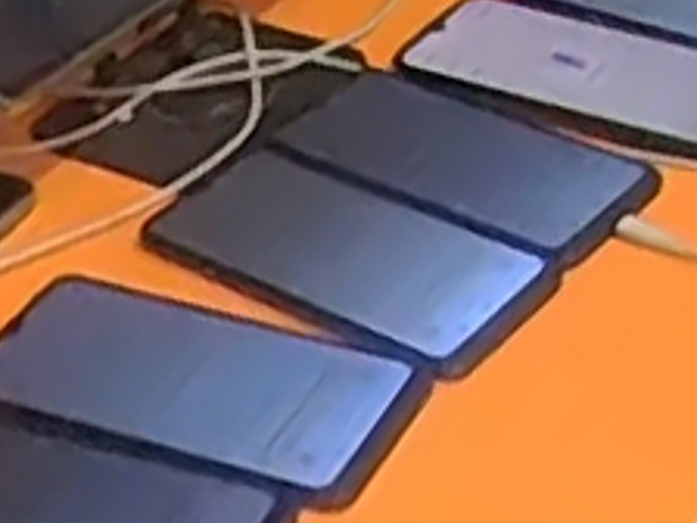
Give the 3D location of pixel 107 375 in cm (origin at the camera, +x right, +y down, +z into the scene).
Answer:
(-8.6, 4.1, 65.6)

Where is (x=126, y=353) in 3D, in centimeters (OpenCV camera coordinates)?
(-8.1, 3.3, 66.8)

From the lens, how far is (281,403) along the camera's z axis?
2.093ft

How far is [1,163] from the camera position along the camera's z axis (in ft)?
2.55

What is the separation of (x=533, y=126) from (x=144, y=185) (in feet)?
0.55

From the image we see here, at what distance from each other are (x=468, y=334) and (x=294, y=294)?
7.4cm

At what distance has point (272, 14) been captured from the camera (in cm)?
101.4

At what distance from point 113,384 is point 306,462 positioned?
8.5 cm

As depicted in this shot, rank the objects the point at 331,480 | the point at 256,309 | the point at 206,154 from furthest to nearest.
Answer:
the point at 206,154 → the point at 256,309 → the point at 331,480

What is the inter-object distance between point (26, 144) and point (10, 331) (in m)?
0.15

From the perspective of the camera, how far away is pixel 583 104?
804mm

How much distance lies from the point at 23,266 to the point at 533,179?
0.21 meters

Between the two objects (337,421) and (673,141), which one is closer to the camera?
(337,421)

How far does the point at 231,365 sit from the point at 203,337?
0.02 meters

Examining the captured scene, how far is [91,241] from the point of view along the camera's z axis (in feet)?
2.37

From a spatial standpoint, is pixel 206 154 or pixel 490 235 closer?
pixel 490 235

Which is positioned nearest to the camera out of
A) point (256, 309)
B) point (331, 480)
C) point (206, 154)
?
point (331, 480)

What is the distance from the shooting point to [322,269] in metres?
0.69

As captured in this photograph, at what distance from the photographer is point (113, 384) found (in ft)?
2.14

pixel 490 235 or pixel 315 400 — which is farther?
pixel 490 235

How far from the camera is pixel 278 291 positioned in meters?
0.69

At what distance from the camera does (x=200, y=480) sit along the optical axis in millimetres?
614

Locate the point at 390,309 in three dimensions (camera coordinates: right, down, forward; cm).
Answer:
(1.6, 1.8, 67.1)
